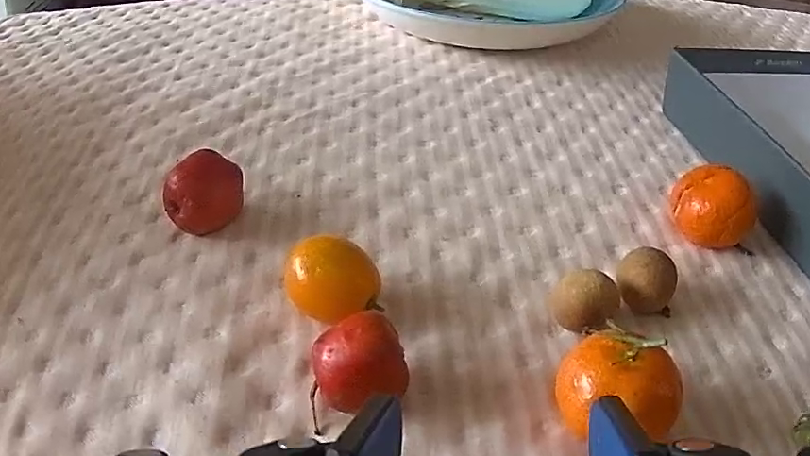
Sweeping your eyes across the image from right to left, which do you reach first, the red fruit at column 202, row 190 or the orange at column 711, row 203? the orange
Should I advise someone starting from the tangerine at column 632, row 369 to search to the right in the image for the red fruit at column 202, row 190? no
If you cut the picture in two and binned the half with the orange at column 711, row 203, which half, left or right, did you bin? right
